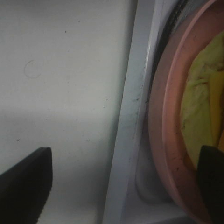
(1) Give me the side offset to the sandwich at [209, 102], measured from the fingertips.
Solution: Relative to the jaws, the side-to-side position of the sandwich at [209, 102] is 7.3 centimeters right.
